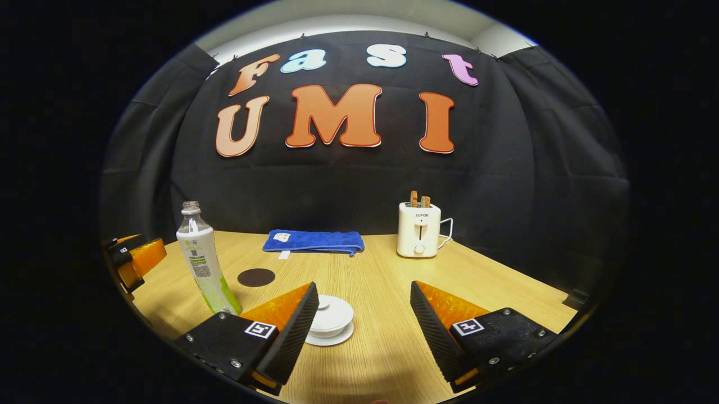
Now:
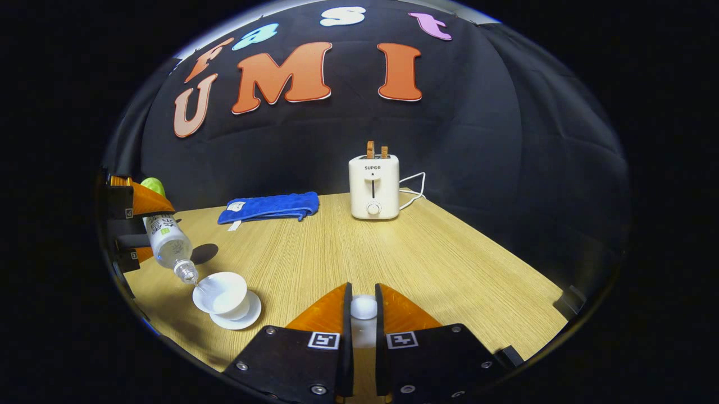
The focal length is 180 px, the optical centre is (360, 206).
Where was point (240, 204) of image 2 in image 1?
[286, 235]
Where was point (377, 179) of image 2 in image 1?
[425, 225]
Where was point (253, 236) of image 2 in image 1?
[310, 266]
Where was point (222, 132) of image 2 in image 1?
[271, 161]
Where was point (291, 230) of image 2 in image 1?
[346, 264]
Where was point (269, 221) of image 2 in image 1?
[320, 255]
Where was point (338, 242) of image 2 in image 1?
[394, 275]
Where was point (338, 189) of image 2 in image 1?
[376, 231]
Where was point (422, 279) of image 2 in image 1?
[468, 298]
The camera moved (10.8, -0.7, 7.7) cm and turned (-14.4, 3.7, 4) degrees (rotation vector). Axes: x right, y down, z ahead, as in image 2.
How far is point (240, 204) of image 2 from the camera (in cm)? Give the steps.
Match in image 1: (286, 235)
Lens distortion: too large to triangulate
Estimated depth ≈ 51.1 cm
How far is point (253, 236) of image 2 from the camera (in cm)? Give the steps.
Match in image 1: (310, 266)
Lens distortion: too large to triangulate
Estimated depth ≈ 37.6 cm
